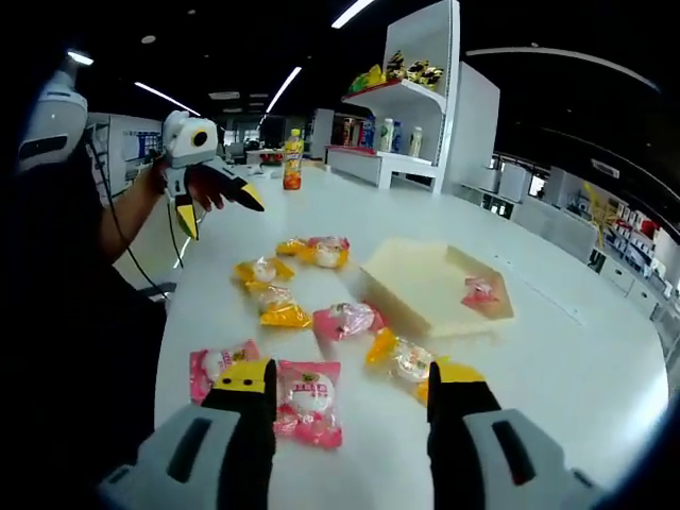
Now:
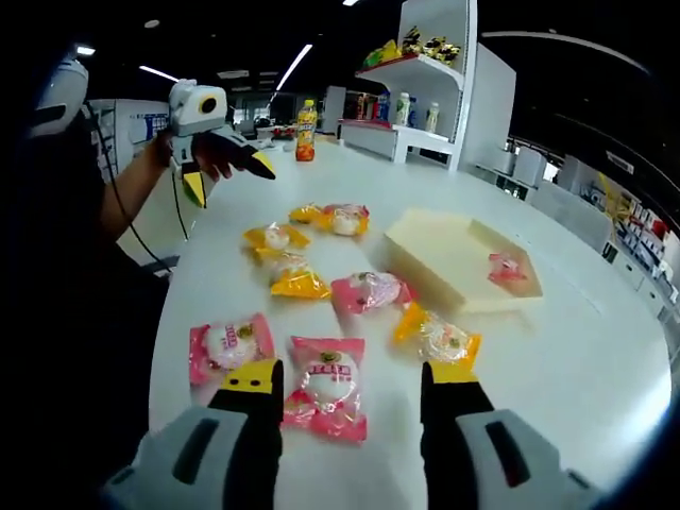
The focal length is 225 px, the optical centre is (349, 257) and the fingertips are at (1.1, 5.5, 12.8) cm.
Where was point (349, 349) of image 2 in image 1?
[326, 371]
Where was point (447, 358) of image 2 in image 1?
[415, 378]
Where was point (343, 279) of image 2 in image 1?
[323, 310]
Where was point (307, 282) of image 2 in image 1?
[291, 313]
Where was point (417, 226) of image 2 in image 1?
[393, 257]
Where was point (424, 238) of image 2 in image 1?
[400, 268]
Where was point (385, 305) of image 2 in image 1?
[359, 332]
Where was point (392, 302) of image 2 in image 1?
[367, 329]
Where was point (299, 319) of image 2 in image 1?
[284, 345]
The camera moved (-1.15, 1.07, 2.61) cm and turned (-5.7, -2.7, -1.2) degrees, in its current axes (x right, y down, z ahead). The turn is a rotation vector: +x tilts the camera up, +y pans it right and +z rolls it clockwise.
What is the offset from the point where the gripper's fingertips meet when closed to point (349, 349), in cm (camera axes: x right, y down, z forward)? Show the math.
Same point in image 1: (326, 371)
Lens distortion: too large to triangulate
Estimated depth ≈ 13.8 cm
Right of the camera ≈ 0.0 cm
Down from the camera ≈ 6.1 cm
Offset = (right, down, depth) − fingertips = (0.0, 6.1, 13.8) − (1.1, 5.5, 12.8) = (-1.1, 0.6, 1.0) cm
Would the fingertips close on that exact spot? maybe
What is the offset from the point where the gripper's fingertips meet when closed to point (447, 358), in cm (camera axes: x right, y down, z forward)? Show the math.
Same point in image 1: (415, 378)
Lens distortion: too large to triangulate
Estimated depth ≈ 13.5 cm
Right of the camera ≈ 6.9 cm
Down from the camera ≈ 7.1 cm
Offset = (right, down, depth) − fingertips = (6.9, 7.1, 13.5) − (1.1, 5.5, 12.8) = (5.8, 1.6, 0.7) cm
Would the fingertips close on that exact spot? no
